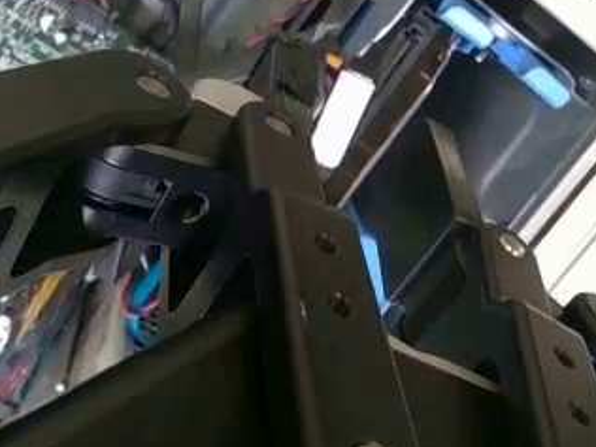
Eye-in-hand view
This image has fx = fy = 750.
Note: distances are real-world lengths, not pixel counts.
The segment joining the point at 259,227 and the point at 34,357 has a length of 23.3 cm.
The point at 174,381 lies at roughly 7.5 cm from the camera.
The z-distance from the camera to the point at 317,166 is 11.1 cm.
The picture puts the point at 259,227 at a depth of 9.2 cm.
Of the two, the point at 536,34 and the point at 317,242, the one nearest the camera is the point at 317,242.
